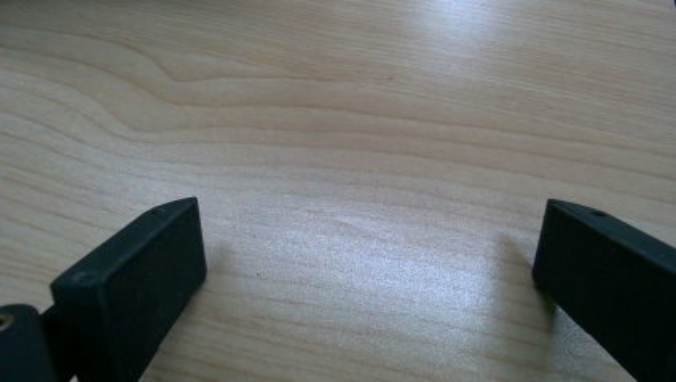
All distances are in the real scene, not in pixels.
direct distance pixel 550,123–pixel 193,263: 145 mm
Distance (pixel 137,129, pixel 126,274): 98 mm
pixel 550,123/pixel 235,328 closer to camera: pixel 235,328
line length pixel 126,21 to pixel 386,268: 174 mm
pixel 193,263 z distance from camera: 83 mm
depth of pixel 386,268: 115 mm
camera distance pixel 126,21 minus pixel 137,129: 32 mm
range to pixel 126,274: 62 mm
